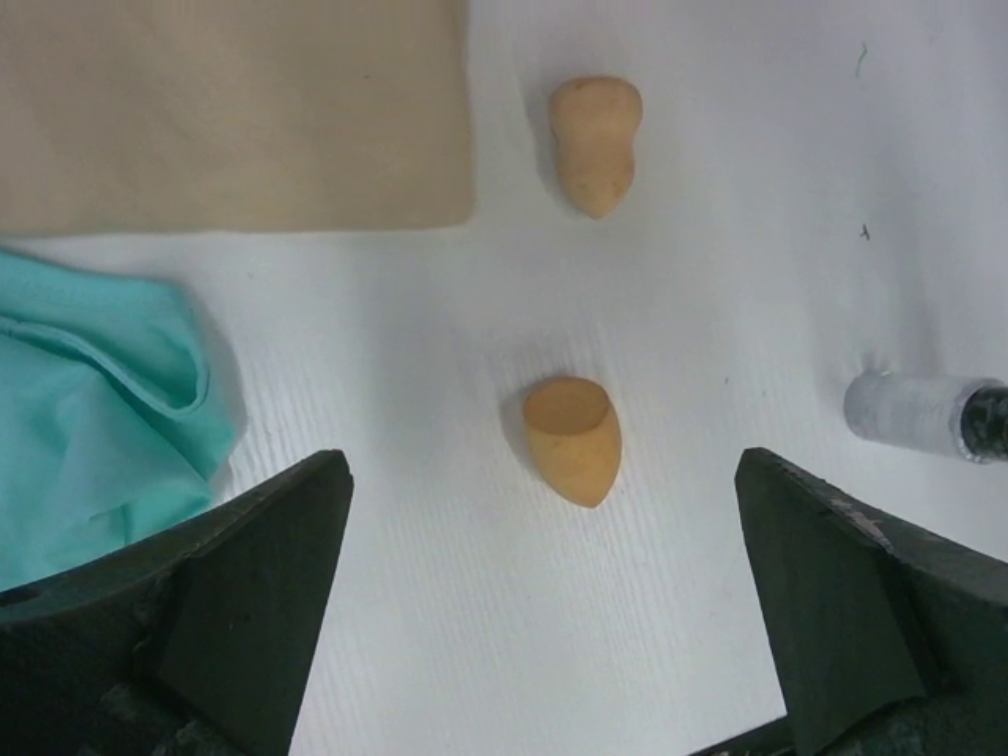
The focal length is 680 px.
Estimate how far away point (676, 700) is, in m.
0.325
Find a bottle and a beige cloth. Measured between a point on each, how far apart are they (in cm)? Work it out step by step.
Bottle: at (978, 421), depth ~ 26.1 cm
Beige cloth: at (79, 117), depth ~ 24.0 cm
Difference across the image ~ 35.1 cm
Depth difference = 26.1 - 24.0 = 2.1 cm
Total distance = sqrt(difference across the image**2 + depth difference**2) = sqrt(35.1**2 + 2.1**2) = 35.2 cm
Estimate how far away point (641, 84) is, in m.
0.306
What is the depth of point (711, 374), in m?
0.321
